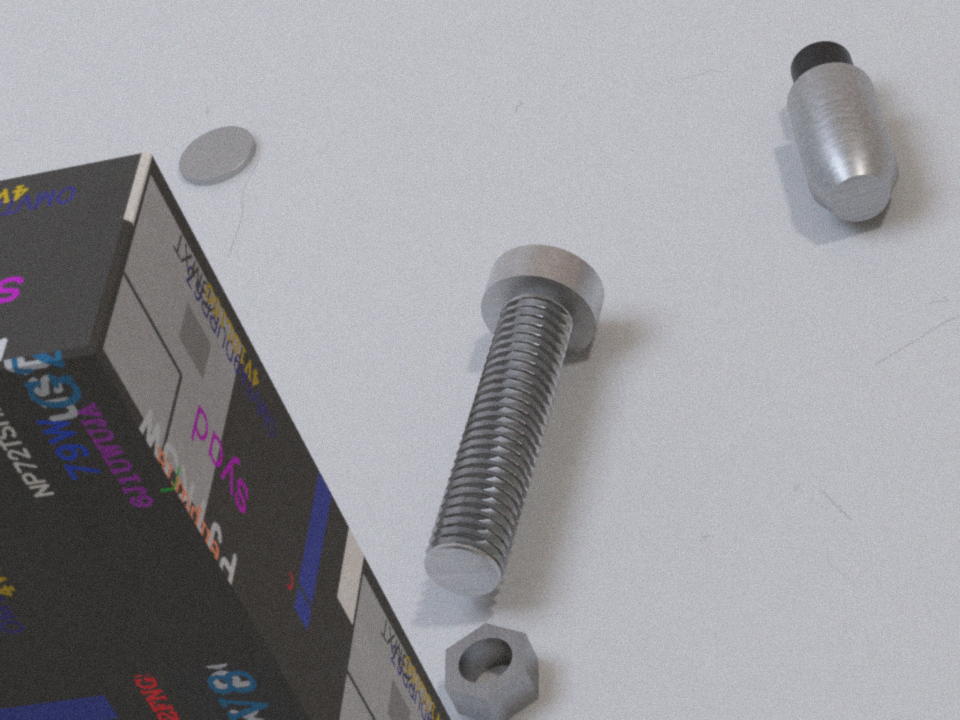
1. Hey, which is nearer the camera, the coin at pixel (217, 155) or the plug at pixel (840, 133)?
The plug.
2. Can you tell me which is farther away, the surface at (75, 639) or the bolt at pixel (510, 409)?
The bolt at pixel (510, 409).
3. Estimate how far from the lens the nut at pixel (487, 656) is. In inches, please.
20.0 in.
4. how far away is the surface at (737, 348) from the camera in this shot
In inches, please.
21.7 in.
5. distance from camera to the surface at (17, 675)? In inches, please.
14.8 in.
